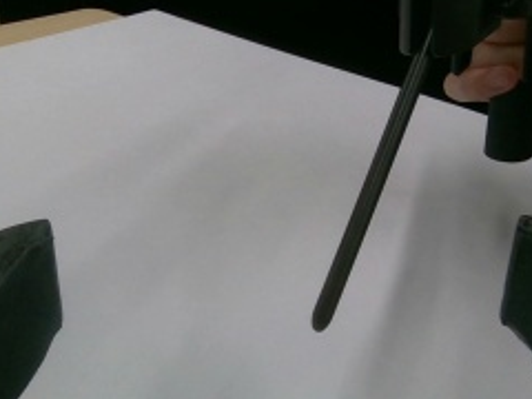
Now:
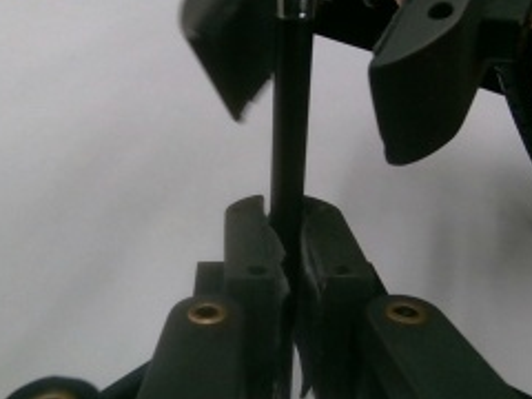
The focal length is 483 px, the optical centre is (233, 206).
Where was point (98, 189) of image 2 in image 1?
[148, 200]
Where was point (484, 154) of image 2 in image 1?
[507, 184]
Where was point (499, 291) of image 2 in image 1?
hidden
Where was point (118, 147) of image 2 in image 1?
[165, 166]
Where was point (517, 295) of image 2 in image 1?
out of view
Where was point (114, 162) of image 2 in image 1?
[162, 179]
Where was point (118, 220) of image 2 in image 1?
[165, 227]
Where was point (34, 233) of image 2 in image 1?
[92, 235]
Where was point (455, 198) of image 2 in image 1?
[478, 222]
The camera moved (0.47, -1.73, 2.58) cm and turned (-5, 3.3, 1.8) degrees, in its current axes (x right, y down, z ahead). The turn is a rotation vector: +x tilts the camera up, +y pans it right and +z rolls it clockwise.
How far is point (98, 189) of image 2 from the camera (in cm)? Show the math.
Match in image 1: (148, 200)
Lens distortion: small
Without the rotation = (148, 200) rotated by (5, -3.3, -1.8) degrees = (118, 161)
Shift in y = 161 - 189 = -28 px
Pixels from centre = 161 - 206 = -45 px
Depth = (focal length × move down - pixels from centre × move ahead) / shift = (483 × (-1.73) - (-45) × 2.58) / (-28) = (-835.59 - (-116.1)) / (-28) = -719.49 / (-28) = 25.7 cm
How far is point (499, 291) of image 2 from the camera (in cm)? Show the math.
Match in image 1: hidden, so can't triangulate
Depth by eye ≈ 25.4 cm
